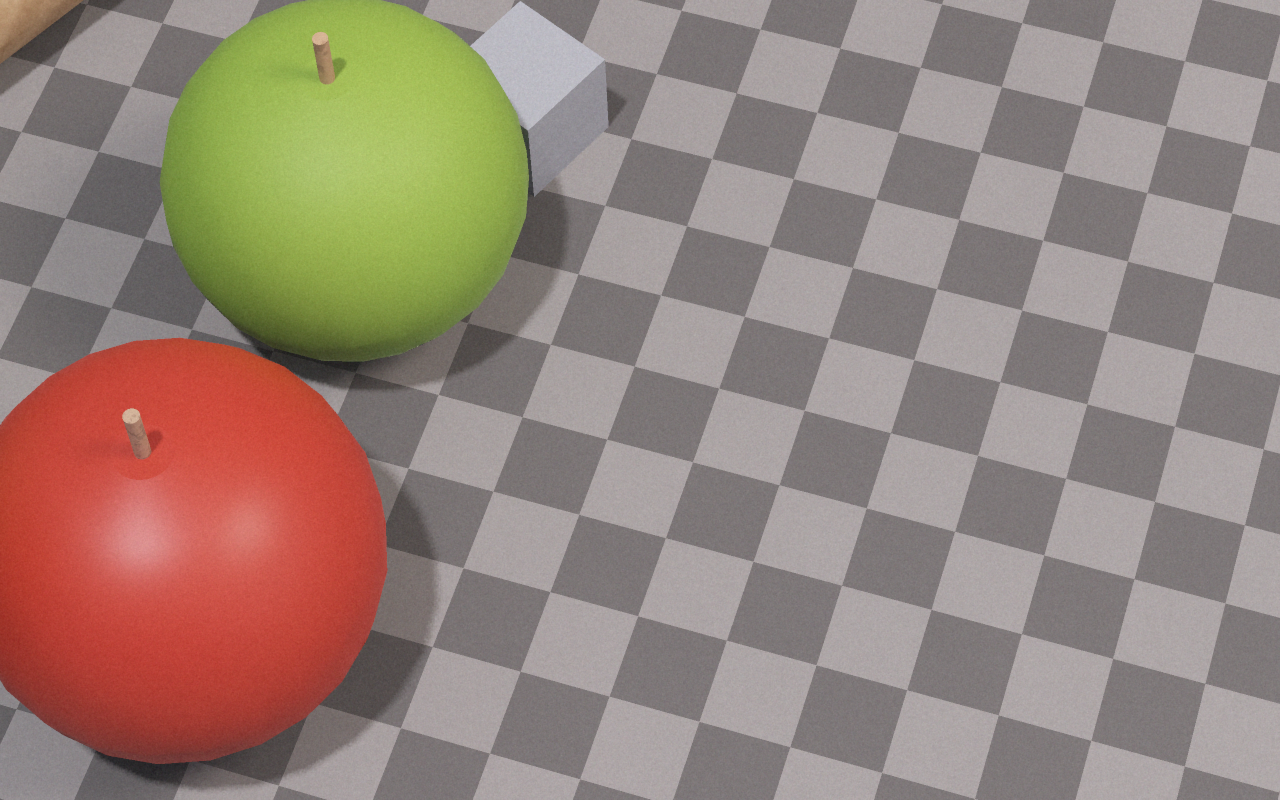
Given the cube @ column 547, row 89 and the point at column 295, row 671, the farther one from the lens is the cube @ column 547, row 89.
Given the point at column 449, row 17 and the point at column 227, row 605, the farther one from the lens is the point at column 449, row 17.
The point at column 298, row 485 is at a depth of 0.451 m.
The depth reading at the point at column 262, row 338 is 0.503 m.
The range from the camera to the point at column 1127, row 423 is 0.514 m.
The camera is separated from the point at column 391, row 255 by 0.484 m.
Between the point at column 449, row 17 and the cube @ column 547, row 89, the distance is 0.042 m.
